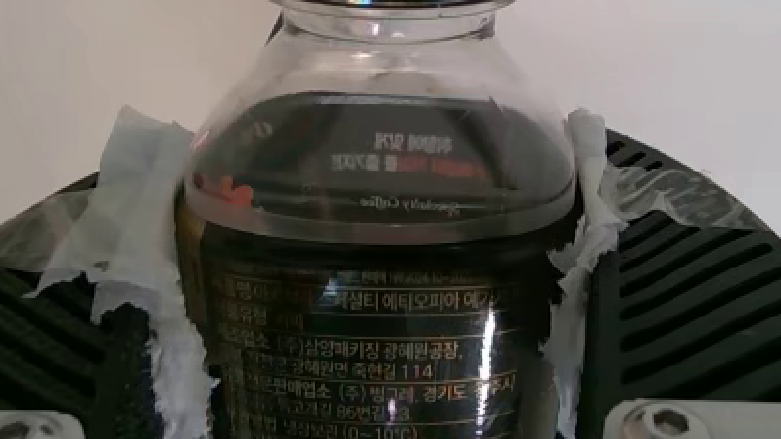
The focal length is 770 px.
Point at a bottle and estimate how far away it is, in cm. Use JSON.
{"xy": [367, 357], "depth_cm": 9.4}
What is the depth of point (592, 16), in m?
0.75
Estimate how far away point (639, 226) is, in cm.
10.1
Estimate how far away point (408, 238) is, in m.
0.09
